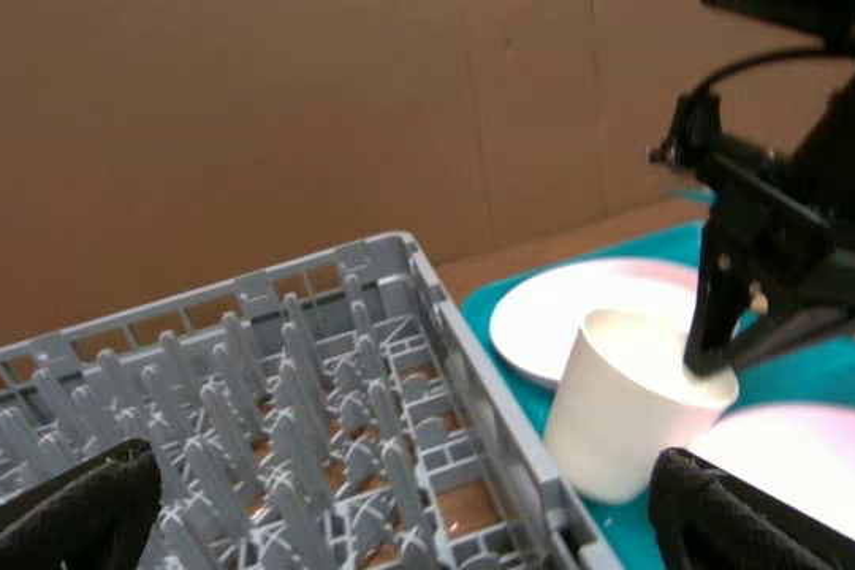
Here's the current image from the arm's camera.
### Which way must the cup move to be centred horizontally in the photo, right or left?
Left

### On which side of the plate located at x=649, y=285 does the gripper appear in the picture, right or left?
Left

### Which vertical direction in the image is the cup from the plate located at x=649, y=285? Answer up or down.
Down

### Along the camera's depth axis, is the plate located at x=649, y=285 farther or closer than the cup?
Farther

